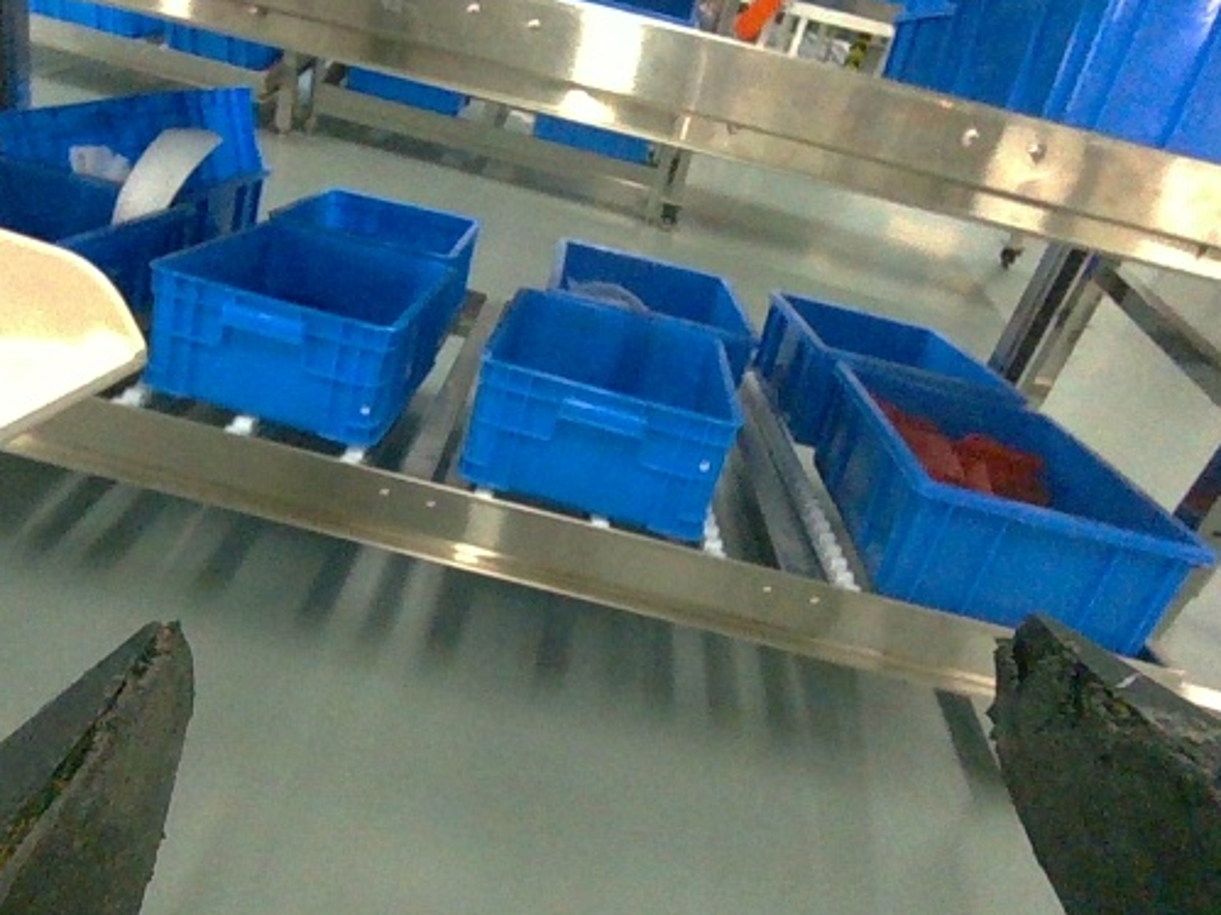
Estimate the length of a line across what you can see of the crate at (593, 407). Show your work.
Physical span ≈ 30.3 cm
Endpoints: (480, 376), (733, 445)
Apparent span = √((733 − 480)² + (445 − 376)²) = 262 px
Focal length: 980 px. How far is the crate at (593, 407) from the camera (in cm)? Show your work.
Depth = focal length × physical span / apparent span = 980 × 30.3 / 262 = 113.3 cm
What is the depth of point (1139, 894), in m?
0.079
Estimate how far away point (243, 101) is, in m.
1.835
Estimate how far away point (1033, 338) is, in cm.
170.3
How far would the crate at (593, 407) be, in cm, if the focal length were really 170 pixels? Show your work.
Depth = focal length × physical span / apparent span = 170 × 30.3 / 262 = 19.7 cm
